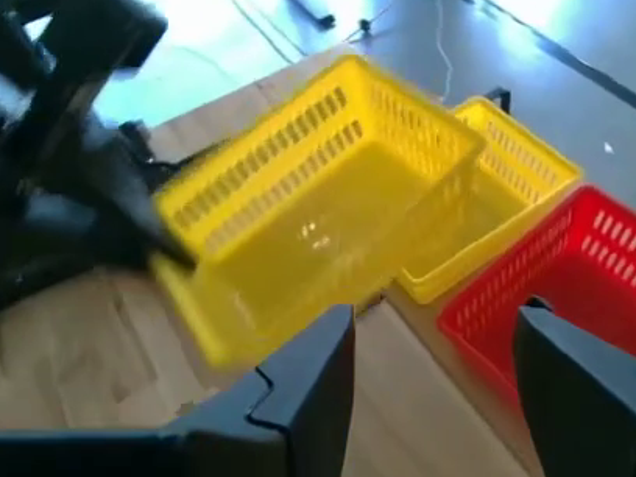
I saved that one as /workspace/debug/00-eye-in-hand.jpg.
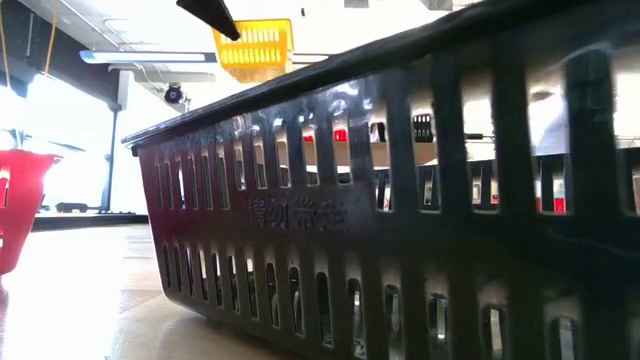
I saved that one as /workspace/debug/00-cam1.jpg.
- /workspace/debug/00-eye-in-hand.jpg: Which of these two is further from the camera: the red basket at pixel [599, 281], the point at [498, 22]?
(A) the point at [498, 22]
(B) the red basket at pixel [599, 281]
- (A)
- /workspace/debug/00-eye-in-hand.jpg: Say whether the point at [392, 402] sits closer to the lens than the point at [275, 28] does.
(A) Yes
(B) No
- (A)
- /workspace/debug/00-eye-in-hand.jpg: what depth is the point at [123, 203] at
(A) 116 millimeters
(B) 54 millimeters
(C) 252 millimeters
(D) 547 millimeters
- (C)
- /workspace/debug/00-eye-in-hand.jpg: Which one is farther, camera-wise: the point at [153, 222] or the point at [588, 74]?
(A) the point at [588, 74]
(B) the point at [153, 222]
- (A)
